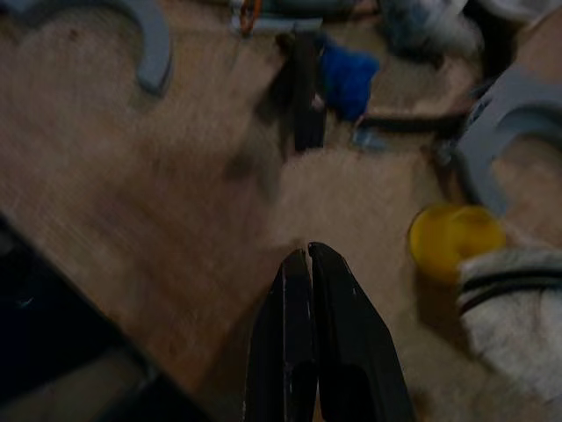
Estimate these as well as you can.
[request] At which pixel can you see the yellow cap, and how far away, in m?
[reply] (456,238), 0.116 m
[request] Tell me the distance from the viewpoint to the spot at (318,29). Measure in m.
[reply] 0.136
[request] I need the actual distance from the spot at (384,214) to the spot at (471,107), not the on-screen one. Measure in m.
[reply] 0.054
[request] Find the distance between the blue scrap and the camera. Measure in m.
[reply] 0.111
